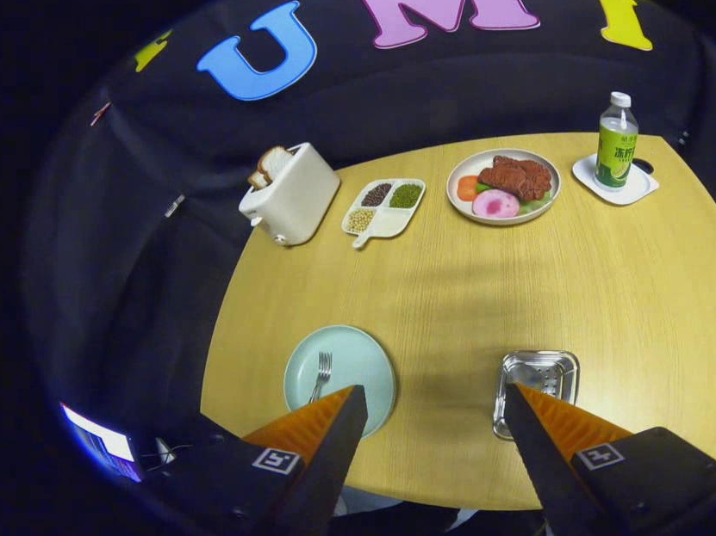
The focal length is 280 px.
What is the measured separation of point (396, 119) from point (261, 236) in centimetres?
52.7

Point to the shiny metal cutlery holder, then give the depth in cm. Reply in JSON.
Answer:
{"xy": [539, 375], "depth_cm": 24.0}

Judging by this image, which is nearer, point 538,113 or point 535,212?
point 535,212

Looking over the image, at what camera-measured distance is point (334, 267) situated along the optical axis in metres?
0.545

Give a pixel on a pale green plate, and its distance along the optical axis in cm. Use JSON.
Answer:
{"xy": [339, 368], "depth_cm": 40.6}

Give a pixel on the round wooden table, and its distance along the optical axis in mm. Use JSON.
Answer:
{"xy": [482, 289], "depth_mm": 358}

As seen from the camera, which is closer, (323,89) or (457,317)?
(457,317)

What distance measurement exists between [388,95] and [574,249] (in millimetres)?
567

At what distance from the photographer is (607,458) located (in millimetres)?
39

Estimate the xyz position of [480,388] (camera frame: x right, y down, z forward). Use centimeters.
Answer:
(13.9, 16.8, 28.7)

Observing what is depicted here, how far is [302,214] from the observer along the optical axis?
23.70 inches

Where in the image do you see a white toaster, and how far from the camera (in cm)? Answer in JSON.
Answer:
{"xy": [292, 193], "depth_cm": 57.5}

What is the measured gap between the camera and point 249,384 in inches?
19.88

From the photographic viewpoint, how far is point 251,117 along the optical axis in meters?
0.670

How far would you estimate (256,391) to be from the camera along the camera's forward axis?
48.4 cm

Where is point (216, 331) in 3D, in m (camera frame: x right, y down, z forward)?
(-0.385, 0.178, 0.664)

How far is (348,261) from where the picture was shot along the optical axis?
533mm

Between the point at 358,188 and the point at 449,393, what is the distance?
563mm

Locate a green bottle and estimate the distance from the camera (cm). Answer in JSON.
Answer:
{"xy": [617, 143], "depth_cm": 23.2}

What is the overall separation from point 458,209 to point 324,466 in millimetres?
450

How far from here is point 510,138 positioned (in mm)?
533

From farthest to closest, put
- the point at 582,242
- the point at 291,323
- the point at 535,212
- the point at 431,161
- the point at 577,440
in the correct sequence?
the point at 431,161, the point at 291,323, the point at 535,212, the point at 582,242, the point at 577,440
